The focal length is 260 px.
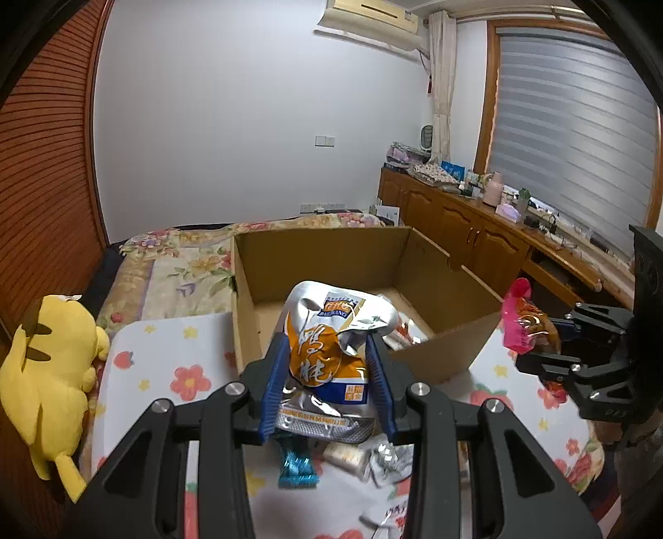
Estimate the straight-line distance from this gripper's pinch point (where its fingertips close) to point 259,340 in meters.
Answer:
0.237

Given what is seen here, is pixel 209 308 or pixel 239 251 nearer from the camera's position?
pixel 239 251

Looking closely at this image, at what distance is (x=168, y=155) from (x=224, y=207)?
0.649 meters

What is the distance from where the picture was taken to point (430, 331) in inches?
15.24

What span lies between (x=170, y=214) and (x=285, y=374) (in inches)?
84.28

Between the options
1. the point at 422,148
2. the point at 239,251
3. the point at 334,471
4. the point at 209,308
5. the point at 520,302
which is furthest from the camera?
the point at 422,148

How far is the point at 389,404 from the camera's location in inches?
2.88

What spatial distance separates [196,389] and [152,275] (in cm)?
76.3

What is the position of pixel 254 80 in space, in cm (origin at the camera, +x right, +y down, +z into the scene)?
(-55.3, -143.9, 141.6)

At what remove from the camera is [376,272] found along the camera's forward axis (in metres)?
0.456

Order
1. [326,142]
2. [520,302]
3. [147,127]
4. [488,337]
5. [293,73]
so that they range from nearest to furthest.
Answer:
[520,302]
[488,337]
[147,127]
[293,73]
[326,142]

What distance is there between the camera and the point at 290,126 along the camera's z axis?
1.733 meters

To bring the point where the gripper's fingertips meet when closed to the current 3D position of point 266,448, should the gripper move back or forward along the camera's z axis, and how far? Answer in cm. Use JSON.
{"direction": "forward", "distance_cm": 8.2}

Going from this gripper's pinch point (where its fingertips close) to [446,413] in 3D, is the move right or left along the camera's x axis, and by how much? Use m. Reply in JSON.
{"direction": "right", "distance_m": 0.036}

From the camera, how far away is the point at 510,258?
117.4 centimetres

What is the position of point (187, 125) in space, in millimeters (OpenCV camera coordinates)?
(-1042, -1095, 1419)

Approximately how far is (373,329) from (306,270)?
0.292 m

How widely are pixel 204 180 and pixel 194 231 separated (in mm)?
799

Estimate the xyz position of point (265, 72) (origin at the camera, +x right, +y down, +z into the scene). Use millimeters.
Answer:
(-473, -1506, 1405)

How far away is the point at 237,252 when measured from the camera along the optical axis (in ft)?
1.096

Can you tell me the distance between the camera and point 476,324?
23.1 cm

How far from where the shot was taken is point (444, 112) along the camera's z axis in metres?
1.666

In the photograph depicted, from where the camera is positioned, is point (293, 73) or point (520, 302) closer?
point (520, 302)

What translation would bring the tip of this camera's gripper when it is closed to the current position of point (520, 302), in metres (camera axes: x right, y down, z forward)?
(0.141, -0.015, 0.018)

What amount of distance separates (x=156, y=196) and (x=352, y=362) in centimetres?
213.6

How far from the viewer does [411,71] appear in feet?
5.640

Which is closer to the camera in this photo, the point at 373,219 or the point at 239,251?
the point at 239,251
